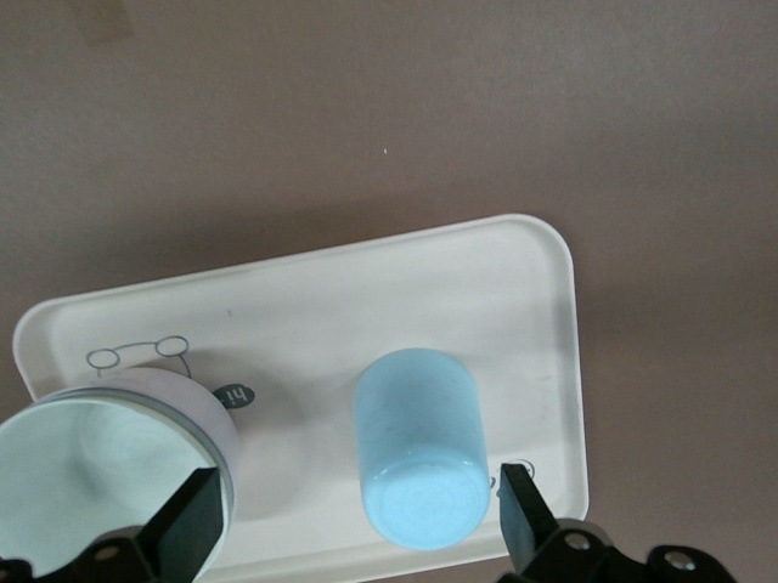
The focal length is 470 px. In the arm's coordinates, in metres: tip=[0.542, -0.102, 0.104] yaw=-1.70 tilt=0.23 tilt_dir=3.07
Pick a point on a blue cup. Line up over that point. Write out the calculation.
Blue cup: pixel (419, 448)
Where the gripper would land: (371, 345)
Gap right in the image ≈ 0.023 m
Gap up in the image ≈ -0.014 m
Image right, in the arm's axes = (cos(yaw), sin(yaw)) = (cos(-1.70), sin(-1.70)) = (-0.129, -0.992)
Image up, in the arm's axes = (-sin(yaw), cos(yaw)) = (0.992, -0.129)
Move = gap right * image right + gap up * image up = 0.023 * (-0.129, -0.992) + (-0.014) * (0.992, -0.129) = (-0.017, -0.021) m
Target = tip + move = (0.542, -0.102) + (-0.017, -0.021) = (0.525, -0.123) m
Length of the move = sqrt((-0.017)^2 + (-0.021)^2) = 0.027 m
Lined up already (within 0.02 m)? 0.027 >= 0.02, so no
